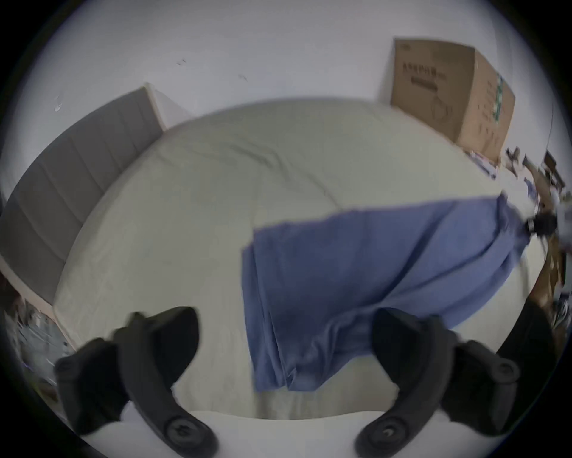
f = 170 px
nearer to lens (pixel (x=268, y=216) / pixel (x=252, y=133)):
pixel (x=268, y=216)
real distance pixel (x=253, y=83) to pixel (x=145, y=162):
71.0 cm
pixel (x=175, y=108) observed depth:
72.6 cm
